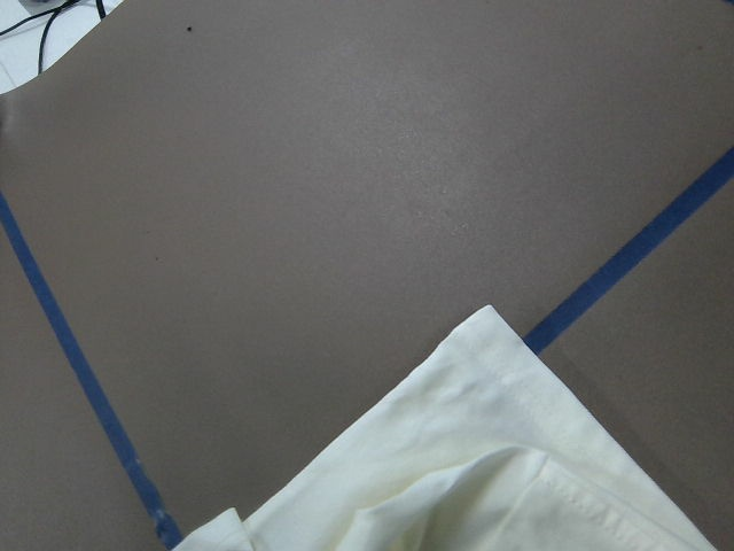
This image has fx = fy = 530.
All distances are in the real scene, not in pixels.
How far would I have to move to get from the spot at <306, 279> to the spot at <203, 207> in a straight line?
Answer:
90mm
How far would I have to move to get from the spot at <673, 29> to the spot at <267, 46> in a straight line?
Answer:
242mm
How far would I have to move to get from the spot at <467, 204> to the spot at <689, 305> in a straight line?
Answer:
112mm
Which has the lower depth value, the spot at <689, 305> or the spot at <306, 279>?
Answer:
the spot at <689, 305>
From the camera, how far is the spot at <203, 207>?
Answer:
329mm
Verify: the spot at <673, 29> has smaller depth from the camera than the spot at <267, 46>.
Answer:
yes
